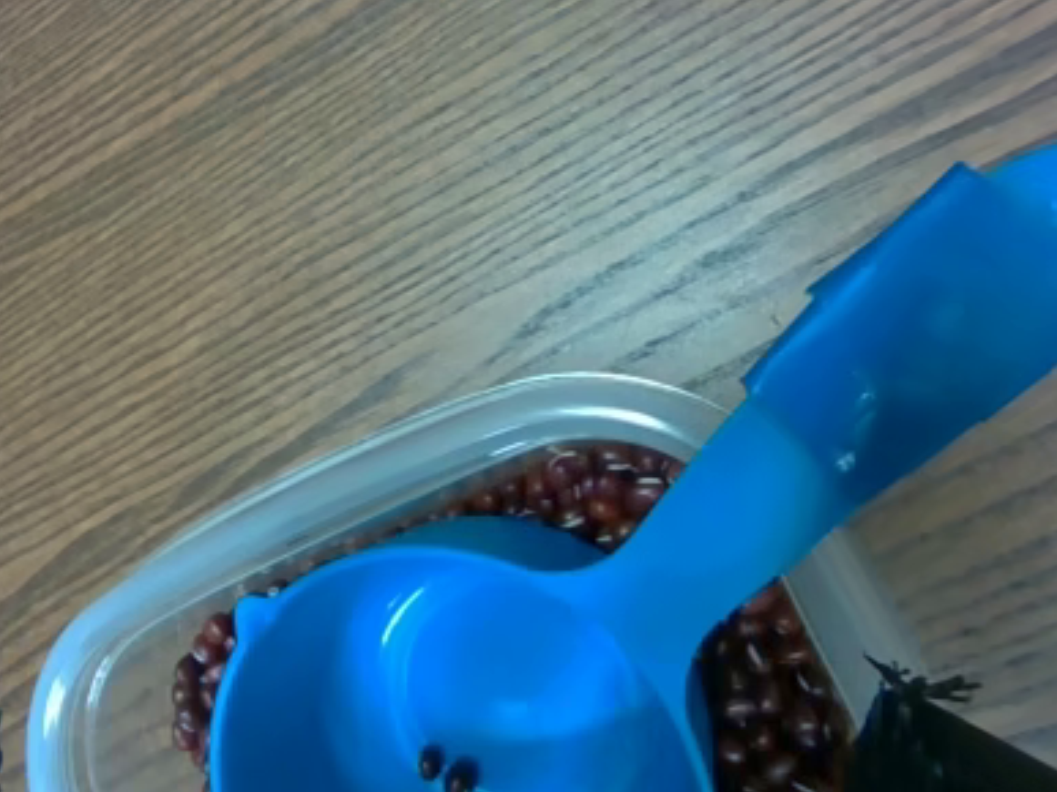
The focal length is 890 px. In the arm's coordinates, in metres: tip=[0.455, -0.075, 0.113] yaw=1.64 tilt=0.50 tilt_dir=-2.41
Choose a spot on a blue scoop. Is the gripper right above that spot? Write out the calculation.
Blue scoop: at (490, 643)
Spot straight below the gripper: (598, 540)
Error right in the image ≈ -0.017 m
Error up in the image ≈ -0.017 m
Image right, in the arm's axes = (cos(yaw), sin(yaw)) = (cos(1.64), sin(1.64)) = (-0.069, 0.998)
Image up, in the arm's axes = (-sin(yaw), cos(yaw)) = (-0.998, -0.069)
Move = error right * image right + error up * image up = -0.017 * (-0.069, 0.998) + (-0.017) * (-0.998, -0.069) = (0.018, -0.016) m
Target = tip + move = (0.455, -0.075) + (0.018, -0.016) = (0.473, -0.091) m
Length of the move = sqrt(0.018^2 + (-0.016)^2) = 0.024 m
Lined up (within 0.02 m)? 0.024 >= 0.02, so no
